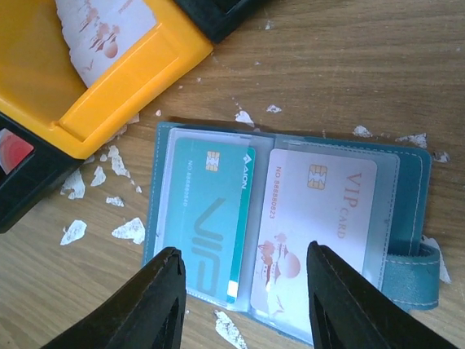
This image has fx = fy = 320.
If the image were rotated 180 degrees, which side would the card holder seen at column 305, row 181 be on, right or left? -> left
If only the left half of the picture were blacked out, would the strap seen at column 410, row 283 be mostly blacked out too? -> no
When the gripper slides sideways to push the strap seen at column 410, row 283, which side of the gripper trails, right or left, from the camera's view? -> left
